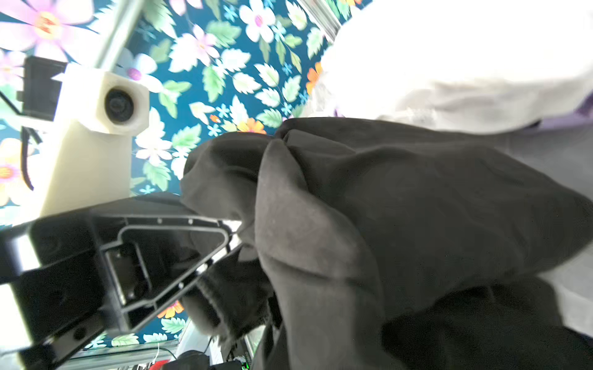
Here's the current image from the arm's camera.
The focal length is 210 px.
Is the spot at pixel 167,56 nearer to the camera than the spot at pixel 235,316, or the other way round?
The spot at pixel 235,316
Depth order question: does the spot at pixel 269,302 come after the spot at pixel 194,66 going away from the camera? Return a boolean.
False
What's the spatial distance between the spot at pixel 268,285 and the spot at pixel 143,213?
8.9 cm
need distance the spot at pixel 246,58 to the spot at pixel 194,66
12.4 cm
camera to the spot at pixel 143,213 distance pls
12.7 cm
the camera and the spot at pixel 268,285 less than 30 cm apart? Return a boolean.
True
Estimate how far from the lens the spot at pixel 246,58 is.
52.2 cm
